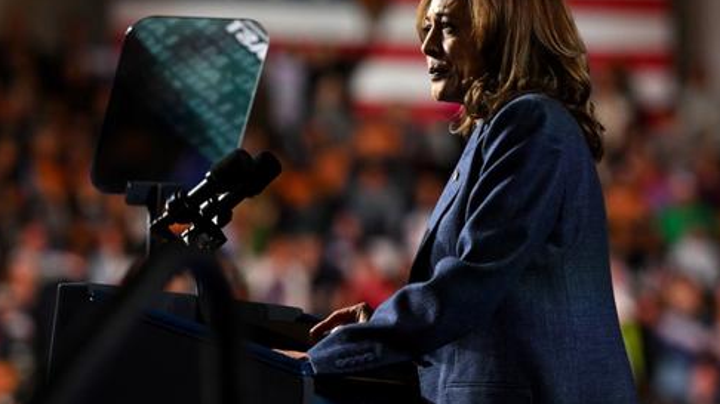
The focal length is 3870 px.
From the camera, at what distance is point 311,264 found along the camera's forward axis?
21.9 meters

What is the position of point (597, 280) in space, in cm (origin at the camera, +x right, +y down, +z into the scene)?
(36, 12, 583)

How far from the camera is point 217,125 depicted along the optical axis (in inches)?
272

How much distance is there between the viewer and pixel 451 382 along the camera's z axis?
570 cm

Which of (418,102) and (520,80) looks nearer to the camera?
(520,80)

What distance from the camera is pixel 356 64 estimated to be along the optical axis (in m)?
33.6

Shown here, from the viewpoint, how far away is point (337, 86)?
28932mm

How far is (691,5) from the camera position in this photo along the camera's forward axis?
38.5m

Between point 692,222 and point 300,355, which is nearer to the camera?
point 300,355

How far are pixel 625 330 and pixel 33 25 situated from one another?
15514mm

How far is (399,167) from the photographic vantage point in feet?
83.7

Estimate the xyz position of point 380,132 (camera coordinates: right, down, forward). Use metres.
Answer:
(0.14, -0.49, 27.39)

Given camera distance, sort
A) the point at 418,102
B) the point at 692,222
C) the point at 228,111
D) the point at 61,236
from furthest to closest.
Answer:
the point at 418,102
the point at 692,222
the point at 61,236
the point at 228,111

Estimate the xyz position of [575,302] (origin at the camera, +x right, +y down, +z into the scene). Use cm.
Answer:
(32, 15, 573)

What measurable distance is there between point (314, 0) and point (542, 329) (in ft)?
96.3

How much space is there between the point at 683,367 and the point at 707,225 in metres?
4.23

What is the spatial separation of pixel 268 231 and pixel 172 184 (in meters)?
16.6

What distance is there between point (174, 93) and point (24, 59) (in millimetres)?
20119

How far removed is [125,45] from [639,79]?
2811 cm

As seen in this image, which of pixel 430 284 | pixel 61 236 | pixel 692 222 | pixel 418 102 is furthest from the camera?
pixel 418 102

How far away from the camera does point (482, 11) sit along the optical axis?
582cm

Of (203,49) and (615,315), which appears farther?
(203,49)

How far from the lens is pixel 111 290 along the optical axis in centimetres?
588
